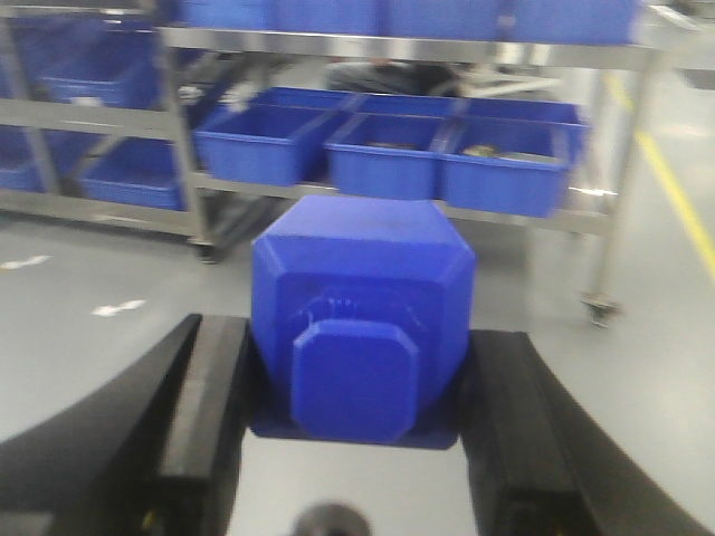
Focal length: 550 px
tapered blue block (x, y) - (363, 290)
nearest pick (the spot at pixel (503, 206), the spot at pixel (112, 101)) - the spot at pixel (503, 206)
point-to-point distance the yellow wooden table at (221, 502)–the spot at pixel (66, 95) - no yellow wooden table in this image
